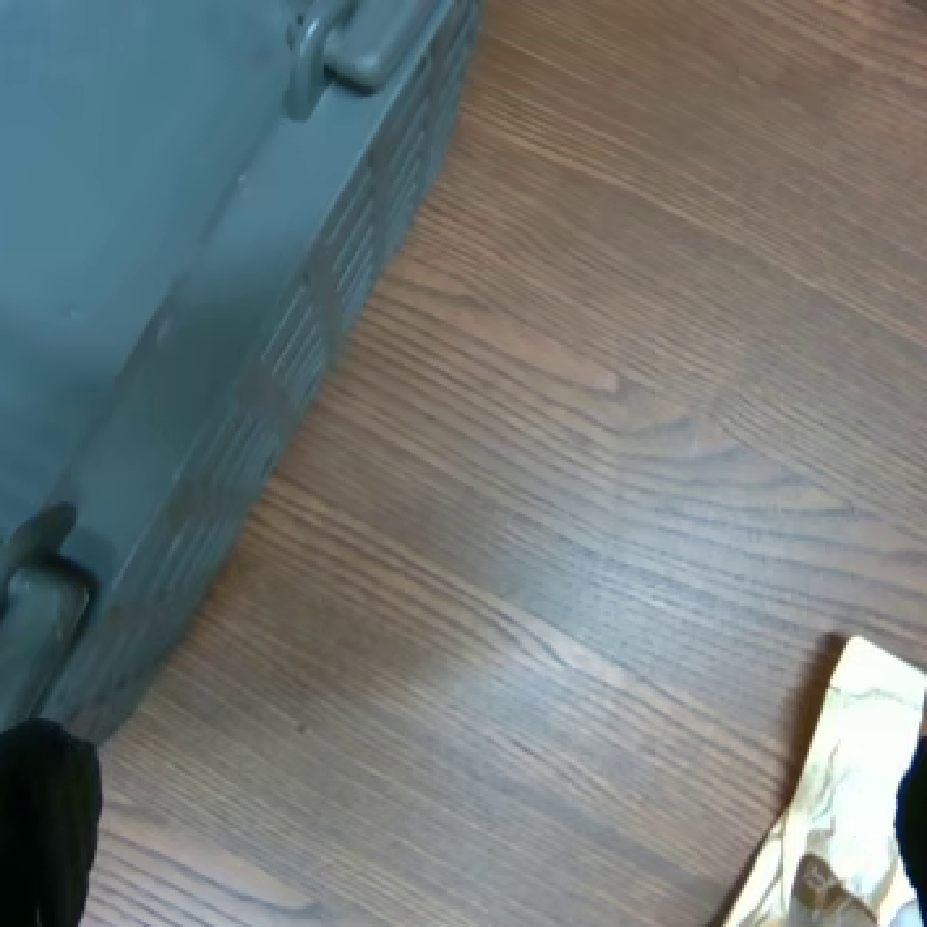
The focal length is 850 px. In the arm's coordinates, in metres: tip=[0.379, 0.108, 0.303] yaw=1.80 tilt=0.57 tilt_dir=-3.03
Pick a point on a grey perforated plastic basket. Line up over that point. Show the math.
Grey perforated plastic basket: pixel (32, 212)
Where the gripper would land: (436, 613)
Gap right in the picture ≈ -0.196 m
Gap up in the picture ≈ 0.186 m
Picture right, in the arm's axes = (cos(yaw), sin(yaw)) = (cos(1.80), sin(1.80)) = (-0.227, 0.974)
Picture up, in the arm's axes = (-sin(yaw), cos(yaw)) = (-0.974, -0.227)
Move = gap right · picture right + gap up · picture up = -0.196 · (-0.227, 0.974) + 0.186 · (-0.974, -0.227) = (-0.137, -0.233) m
Target = tip + move = (0.379, 0.108) + (-0.137, -0.233) = (0.242, -0.125) m
Distance to move = √((-0.137)² + (-0.233)²) = 0.270 m
Lined up before the move (within 0.02 m)? 0.270 ≥ 0.02, so no
